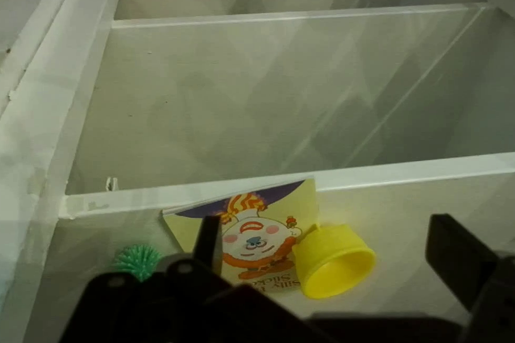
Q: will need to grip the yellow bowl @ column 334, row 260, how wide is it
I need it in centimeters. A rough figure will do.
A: 5cm
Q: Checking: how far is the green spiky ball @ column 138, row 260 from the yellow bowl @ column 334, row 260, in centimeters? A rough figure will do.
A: 14cm
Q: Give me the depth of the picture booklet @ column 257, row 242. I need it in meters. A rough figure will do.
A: 0.29m
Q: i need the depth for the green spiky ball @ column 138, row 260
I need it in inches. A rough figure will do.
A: 10in
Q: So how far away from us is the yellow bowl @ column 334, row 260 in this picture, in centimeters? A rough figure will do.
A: 28cm
